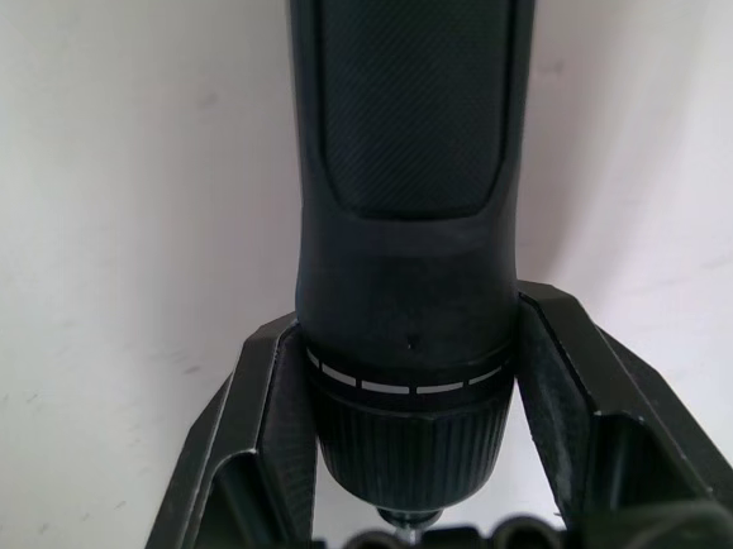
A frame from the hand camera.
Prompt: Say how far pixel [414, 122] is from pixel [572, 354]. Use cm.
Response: 3.8 centimeters

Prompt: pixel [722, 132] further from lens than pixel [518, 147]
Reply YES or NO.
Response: YES

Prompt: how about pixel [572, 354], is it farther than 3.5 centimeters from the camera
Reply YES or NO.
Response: YES

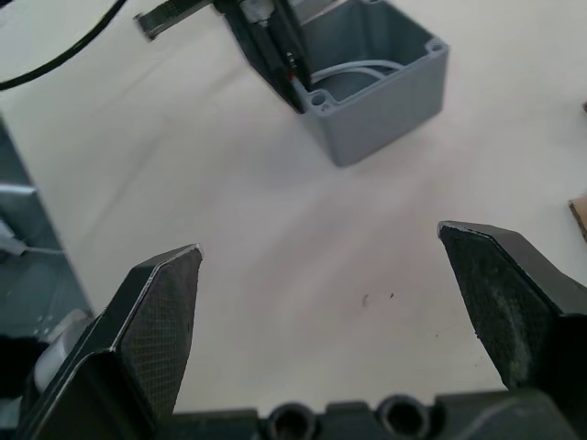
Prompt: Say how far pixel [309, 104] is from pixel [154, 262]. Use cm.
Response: 12.8 centimeters

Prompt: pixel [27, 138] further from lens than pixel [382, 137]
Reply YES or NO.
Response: YES

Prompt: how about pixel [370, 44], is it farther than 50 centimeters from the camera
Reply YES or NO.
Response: NO

